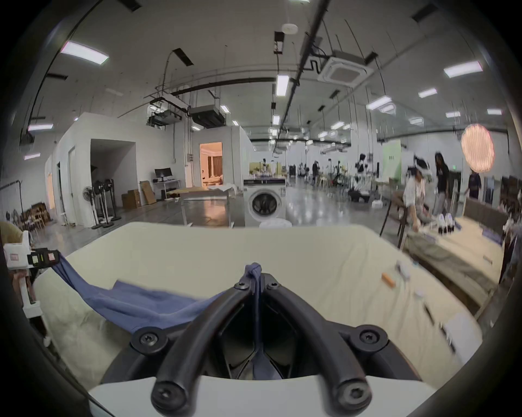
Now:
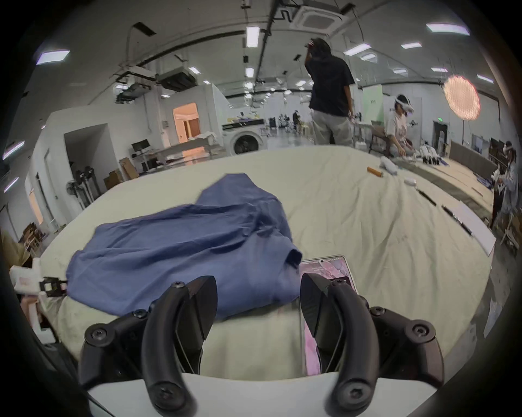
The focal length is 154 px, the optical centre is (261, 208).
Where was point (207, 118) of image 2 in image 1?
[230, 160]
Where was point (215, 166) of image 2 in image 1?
[234, 242]
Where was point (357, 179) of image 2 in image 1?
[370, 295]
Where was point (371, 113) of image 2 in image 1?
[389, 170]
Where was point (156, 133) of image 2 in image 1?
[180, 164]
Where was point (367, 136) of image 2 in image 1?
[384, 193]
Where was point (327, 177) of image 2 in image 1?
[341, 292]
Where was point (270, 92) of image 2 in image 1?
[293, 140]
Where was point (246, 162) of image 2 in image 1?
[265, 243]
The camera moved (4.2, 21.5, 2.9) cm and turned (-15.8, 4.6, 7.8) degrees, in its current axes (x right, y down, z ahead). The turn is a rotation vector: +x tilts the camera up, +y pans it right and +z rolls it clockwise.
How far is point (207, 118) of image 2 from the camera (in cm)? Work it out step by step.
Match in image 1: (230, 160)
Lens distortion: too large to triangulate
Depth by eye: about 574.3 cm
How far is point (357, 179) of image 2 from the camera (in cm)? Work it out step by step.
Match in image 1: (370, 295)
Lens distortion: too large to triangulate
Depth by eye: about 43.0 cm
